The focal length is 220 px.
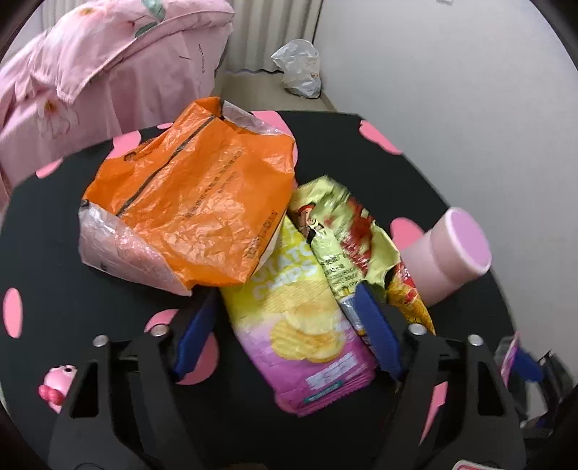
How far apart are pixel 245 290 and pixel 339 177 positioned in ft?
0.47

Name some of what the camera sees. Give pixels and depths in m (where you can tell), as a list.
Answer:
- pink caterpillar toy [58,387]
- yellow crumpled snack wrapper [347,239]: 0.125 m
- orange plastic bag [195,203]: 0.109 m
- yellow-and-pink potato chips bag [300,325]: 0.105 m

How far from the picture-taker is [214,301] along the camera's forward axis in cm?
9.9

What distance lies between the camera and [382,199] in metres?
0.20

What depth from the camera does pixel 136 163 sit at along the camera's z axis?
113 millimetres

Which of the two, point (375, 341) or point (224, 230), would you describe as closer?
point (375, 341)

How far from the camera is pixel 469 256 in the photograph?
0.10m

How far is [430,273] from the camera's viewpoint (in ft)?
0.39

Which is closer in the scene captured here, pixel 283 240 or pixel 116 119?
pixel 283 240

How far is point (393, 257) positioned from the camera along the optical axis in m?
0.11

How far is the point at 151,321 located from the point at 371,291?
0.387 ft

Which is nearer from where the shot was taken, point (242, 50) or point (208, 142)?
point (208, 142)

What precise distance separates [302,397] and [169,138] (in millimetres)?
174

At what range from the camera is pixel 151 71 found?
0.657 feet

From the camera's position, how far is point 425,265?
0.12 metres

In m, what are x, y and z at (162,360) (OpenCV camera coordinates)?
(-0.040, 0.041, 0.054)

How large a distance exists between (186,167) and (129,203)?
39mm

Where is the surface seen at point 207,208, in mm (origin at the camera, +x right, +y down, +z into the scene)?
(-41, -11, 109)
